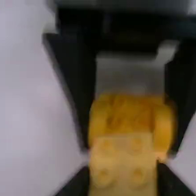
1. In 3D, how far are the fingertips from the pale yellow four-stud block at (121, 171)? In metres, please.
0.010 m.
